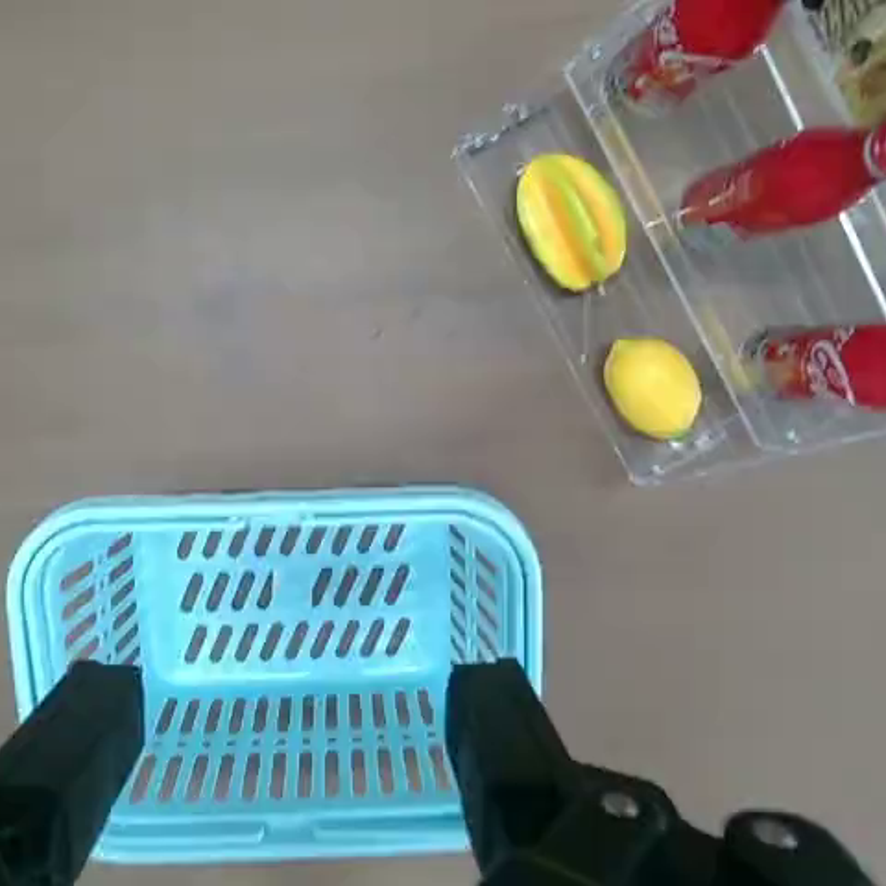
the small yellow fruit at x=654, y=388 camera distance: 52.6 centimetres
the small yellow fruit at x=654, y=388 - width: 6.7 centimetres
